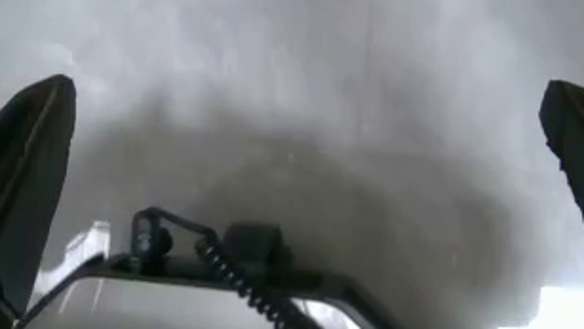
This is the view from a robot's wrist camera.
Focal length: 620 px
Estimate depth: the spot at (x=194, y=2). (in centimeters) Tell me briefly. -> The spot at (x=194, y=2) is at a depth of 74.6 cm.
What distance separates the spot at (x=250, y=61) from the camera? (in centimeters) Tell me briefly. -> The spot at (x=250, y=61) sits 74.7 cm from the camera.
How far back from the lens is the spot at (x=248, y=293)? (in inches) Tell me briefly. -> The spot at (x=248, y=293) has a depth from the camera of 20.5 in.
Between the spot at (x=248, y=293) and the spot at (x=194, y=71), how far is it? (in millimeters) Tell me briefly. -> The Euclidean distance from the spot at (x=194, y=71) to the spot at (x=248, y=293) measures 337 mm.
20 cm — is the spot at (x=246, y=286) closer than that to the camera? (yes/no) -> No.
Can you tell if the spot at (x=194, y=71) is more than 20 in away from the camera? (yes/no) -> Yes.
